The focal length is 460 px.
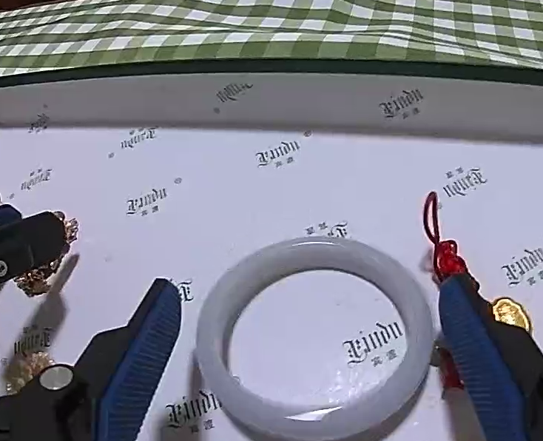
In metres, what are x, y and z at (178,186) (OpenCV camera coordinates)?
(-0.039, -0.014, 0.188)

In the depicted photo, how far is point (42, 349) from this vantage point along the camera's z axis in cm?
15.2

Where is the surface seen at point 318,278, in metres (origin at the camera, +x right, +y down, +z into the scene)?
(0.016, 0.020, 0.152)

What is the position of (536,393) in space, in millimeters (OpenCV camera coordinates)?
(48, 33, 69)

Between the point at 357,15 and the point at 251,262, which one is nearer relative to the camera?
the point at 251,262

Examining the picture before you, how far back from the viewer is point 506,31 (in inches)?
10.15

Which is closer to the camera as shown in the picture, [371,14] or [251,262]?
[251,262]

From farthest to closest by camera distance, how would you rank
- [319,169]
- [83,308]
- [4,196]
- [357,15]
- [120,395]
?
[357,15] > [4,196] > [319,169] > [83,308] > [120,395]

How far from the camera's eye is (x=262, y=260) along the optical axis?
15.5 cm

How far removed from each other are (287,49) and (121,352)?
0.176m

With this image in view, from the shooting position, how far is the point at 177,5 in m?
0.309

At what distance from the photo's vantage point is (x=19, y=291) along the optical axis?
0.556 feet

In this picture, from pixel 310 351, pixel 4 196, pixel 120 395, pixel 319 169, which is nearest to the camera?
pixel 120 395

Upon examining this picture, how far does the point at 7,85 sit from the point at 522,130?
26.9cm

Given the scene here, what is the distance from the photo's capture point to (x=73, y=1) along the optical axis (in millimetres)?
427

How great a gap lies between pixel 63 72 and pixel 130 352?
17.5cm

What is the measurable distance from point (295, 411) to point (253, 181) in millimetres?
93

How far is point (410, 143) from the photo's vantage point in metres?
0.180

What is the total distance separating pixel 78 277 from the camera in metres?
0.169

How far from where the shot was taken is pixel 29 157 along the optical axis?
8.73 inches

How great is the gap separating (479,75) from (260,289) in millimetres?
115

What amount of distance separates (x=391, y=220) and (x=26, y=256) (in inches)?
5.08
